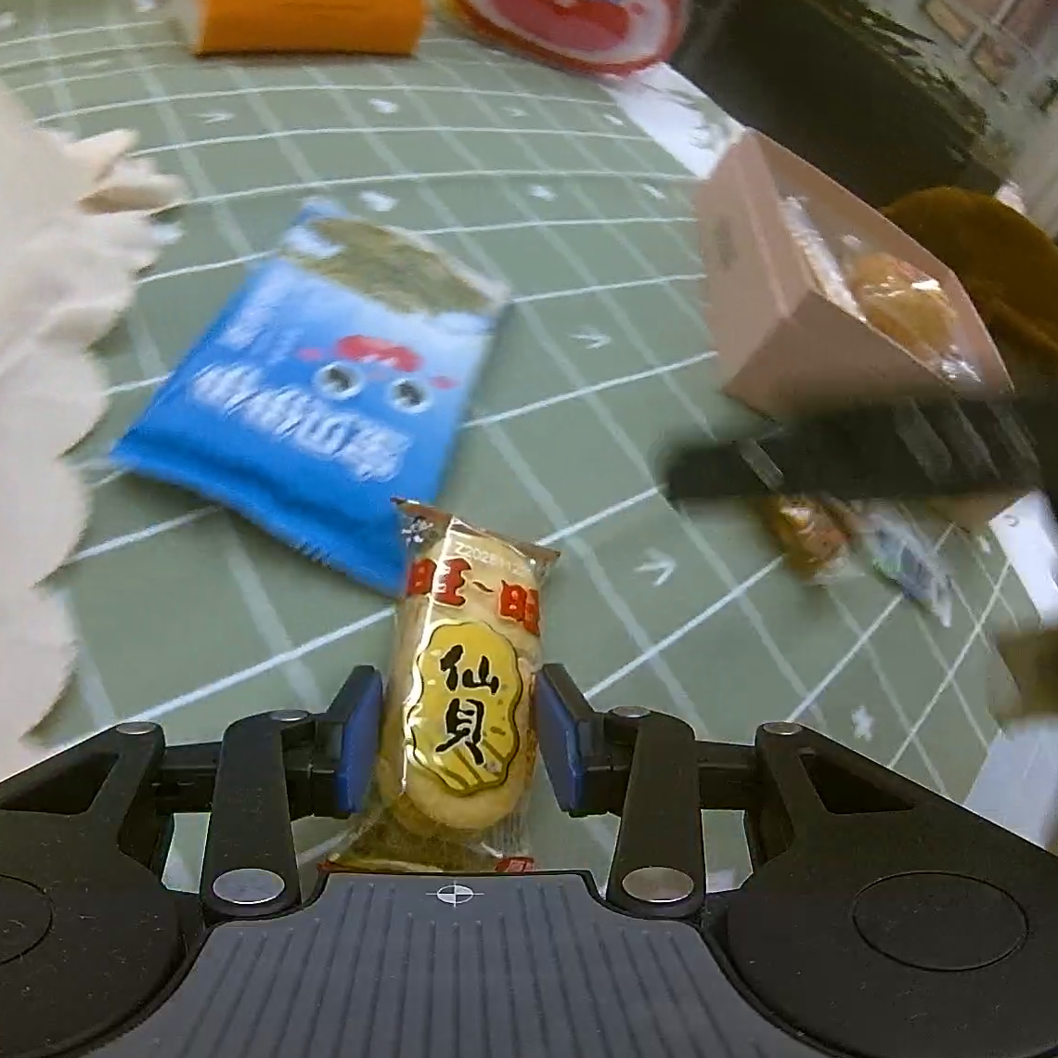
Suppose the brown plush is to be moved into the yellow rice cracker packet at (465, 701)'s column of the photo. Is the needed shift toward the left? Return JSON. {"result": "yes"}
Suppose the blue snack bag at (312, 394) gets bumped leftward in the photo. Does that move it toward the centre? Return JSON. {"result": "no"}
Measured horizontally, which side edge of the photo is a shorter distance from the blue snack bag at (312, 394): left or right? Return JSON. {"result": "left"}
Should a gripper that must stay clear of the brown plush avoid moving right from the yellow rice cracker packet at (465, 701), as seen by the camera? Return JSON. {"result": "yes"}
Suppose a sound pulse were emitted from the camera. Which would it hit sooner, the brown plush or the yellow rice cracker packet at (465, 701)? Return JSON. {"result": "the yellow rice cracker packet"}
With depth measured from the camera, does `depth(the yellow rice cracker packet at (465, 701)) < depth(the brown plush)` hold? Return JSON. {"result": "yes"}
